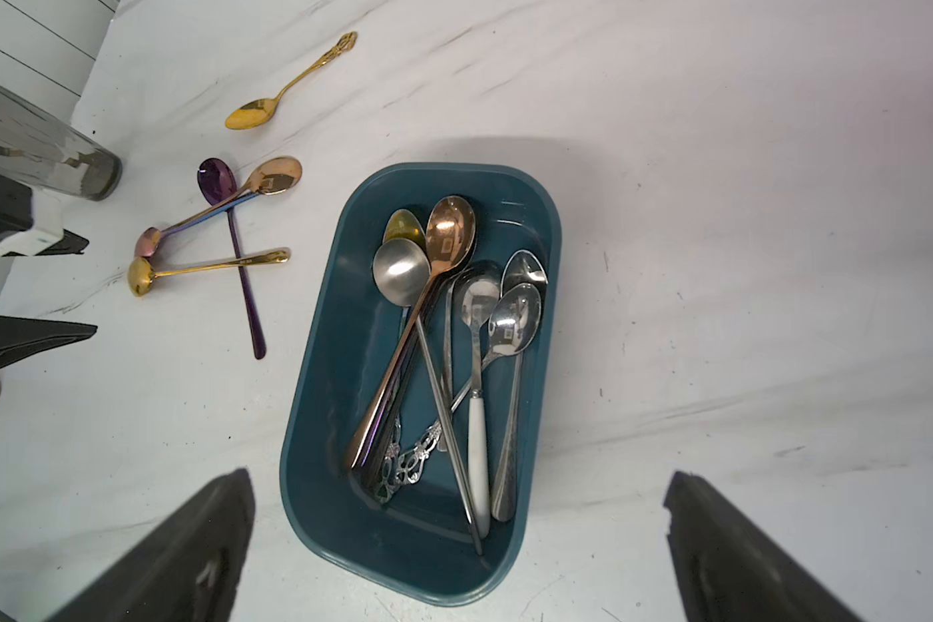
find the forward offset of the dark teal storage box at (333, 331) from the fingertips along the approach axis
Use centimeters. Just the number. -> 20.5
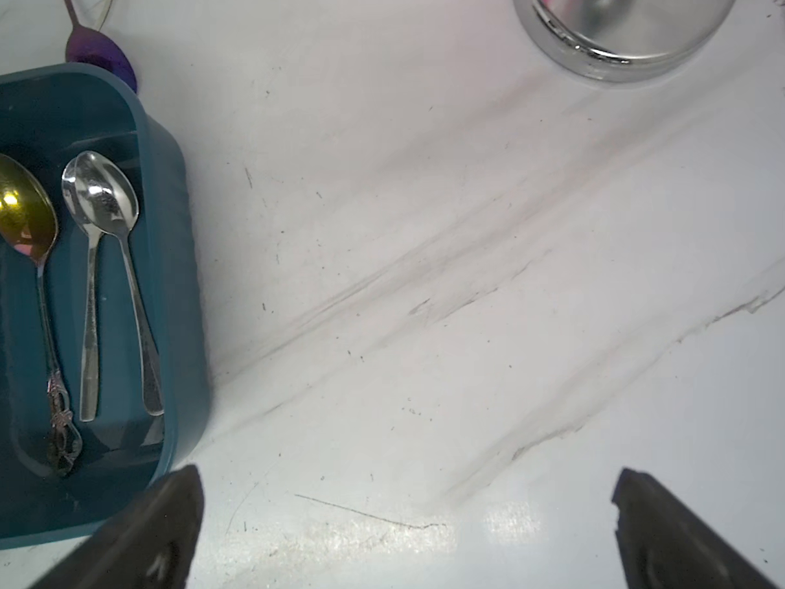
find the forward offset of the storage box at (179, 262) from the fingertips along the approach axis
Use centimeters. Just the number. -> 17.5
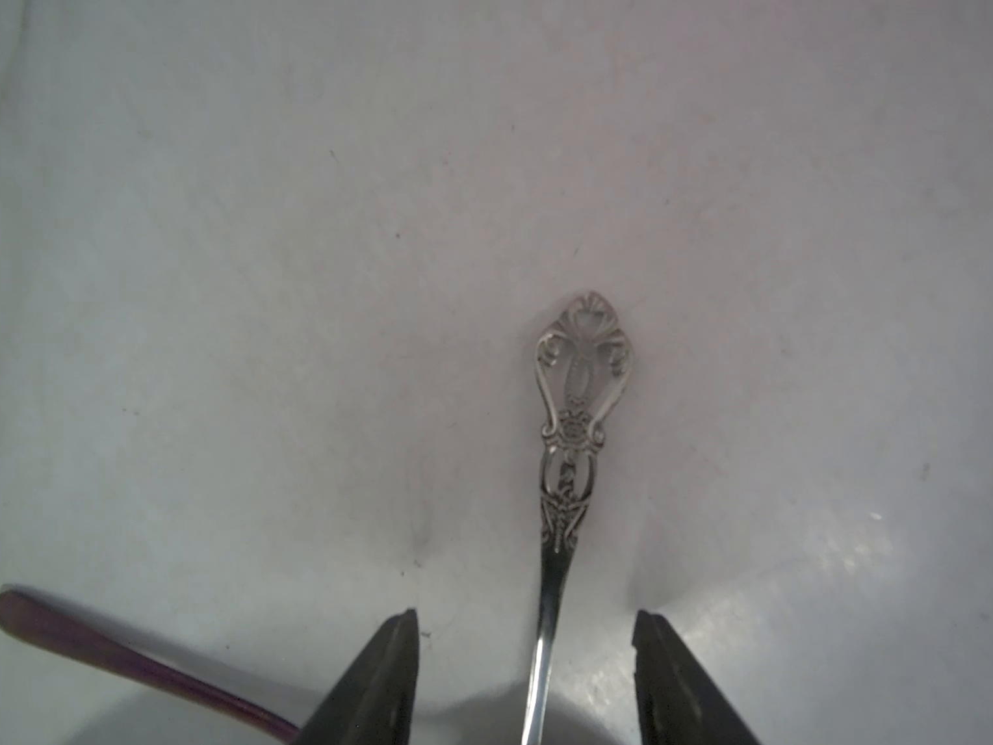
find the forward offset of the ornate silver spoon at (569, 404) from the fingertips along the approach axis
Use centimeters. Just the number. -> 2.5
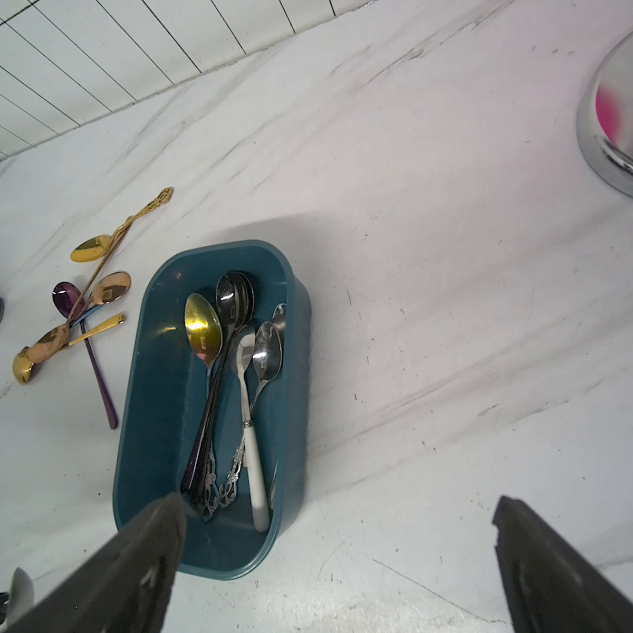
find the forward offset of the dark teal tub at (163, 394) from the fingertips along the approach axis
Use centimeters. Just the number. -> 21.5
